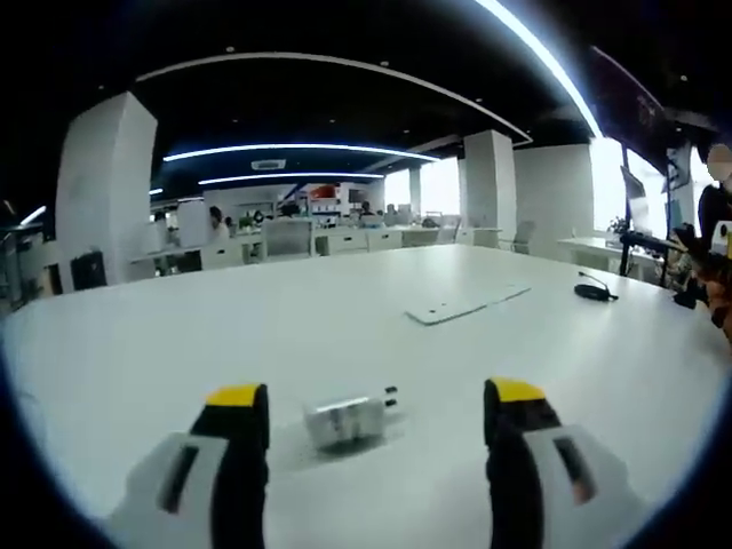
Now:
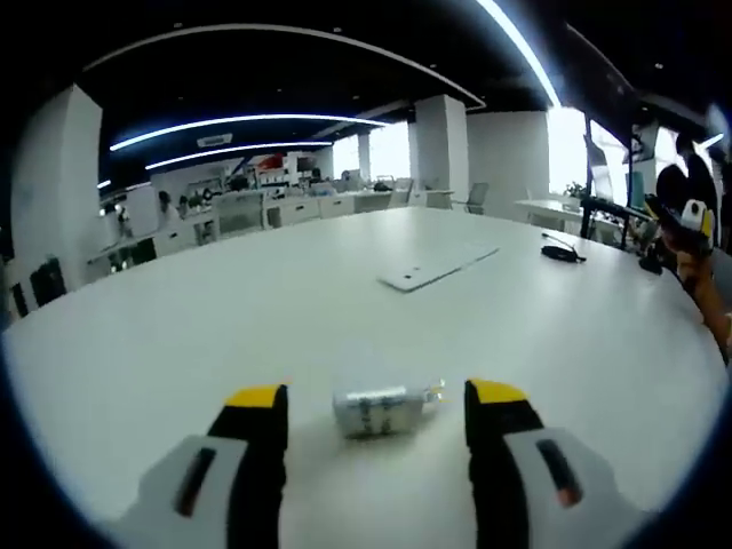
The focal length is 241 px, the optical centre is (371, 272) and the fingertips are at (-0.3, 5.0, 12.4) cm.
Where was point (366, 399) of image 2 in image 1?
[334, 409]
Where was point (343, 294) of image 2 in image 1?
[367, 322]
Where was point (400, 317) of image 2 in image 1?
[421, 349]
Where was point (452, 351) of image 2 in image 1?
[467, 382]
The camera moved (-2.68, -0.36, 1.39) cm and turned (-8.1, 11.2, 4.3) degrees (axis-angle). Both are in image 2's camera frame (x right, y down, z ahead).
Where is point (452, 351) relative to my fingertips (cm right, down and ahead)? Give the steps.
Match in image 1: (467, 382)
Lens distortion: too large to triangulate
Depth by eye ≈ 18.7 cm
Right of the camera ≈ 6.8 cm
Down from the camera ≈ 6.6 cm
From the fingertips = (right, down, depth) - fingertips = (6.8, 6.6, 18.7) - (-0.3, 5.0, 12.4) = (7.1, 1.6, 6.3) cm
If I closed now, would that point be between the fingertips? no
